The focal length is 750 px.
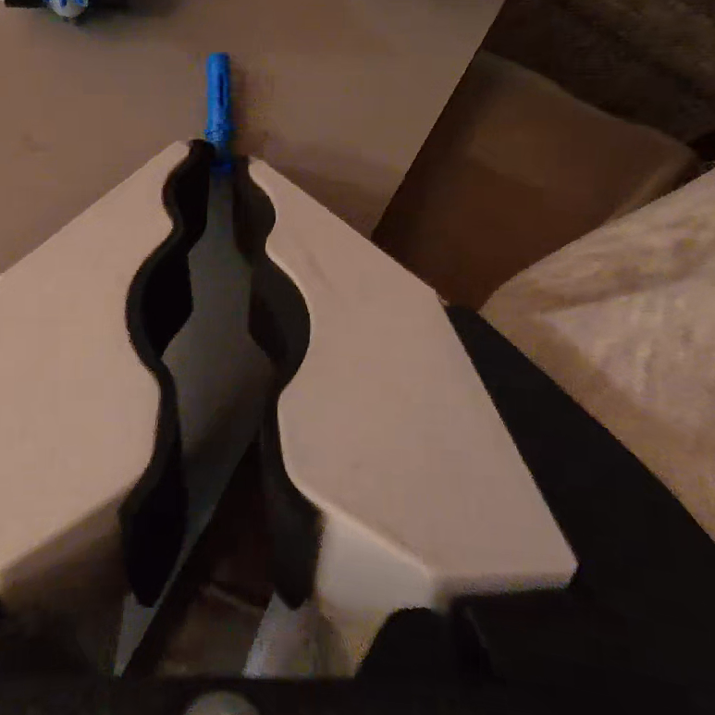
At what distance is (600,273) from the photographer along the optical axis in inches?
6.18

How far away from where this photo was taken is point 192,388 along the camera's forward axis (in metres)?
0.144

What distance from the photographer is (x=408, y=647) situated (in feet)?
0.212

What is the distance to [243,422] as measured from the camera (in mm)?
146

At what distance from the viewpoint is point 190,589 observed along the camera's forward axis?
0.143 m

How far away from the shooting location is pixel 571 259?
0.521 feet

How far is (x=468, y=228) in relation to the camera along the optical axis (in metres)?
0.171
